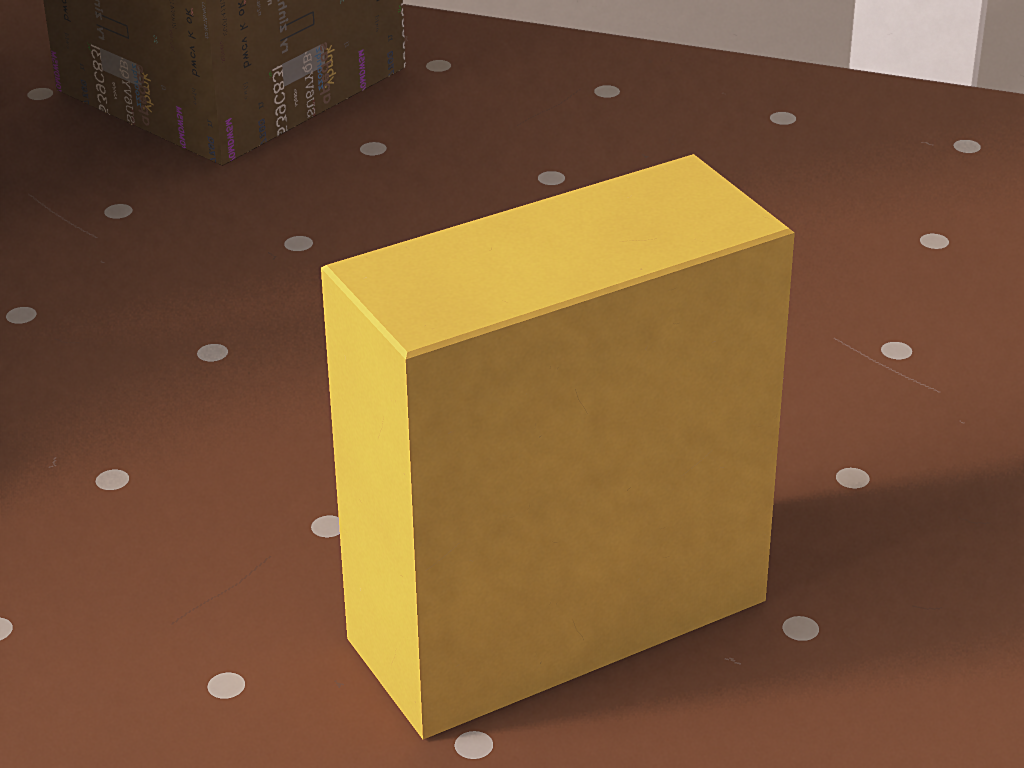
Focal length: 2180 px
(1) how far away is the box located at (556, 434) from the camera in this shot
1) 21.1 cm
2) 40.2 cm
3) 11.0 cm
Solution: 2) 40.2 cm
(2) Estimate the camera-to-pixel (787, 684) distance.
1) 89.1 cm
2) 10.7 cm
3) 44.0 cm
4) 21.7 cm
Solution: 3) 44.0 cm
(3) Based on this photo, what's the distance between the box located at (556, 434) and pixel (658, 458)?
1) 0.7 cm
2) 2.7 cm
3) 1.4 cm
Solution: 2) 2.7 cm
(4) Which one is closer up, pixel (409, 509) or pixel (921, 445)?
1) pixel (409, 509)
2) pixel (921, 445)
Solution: 1) pixel (409, 509)
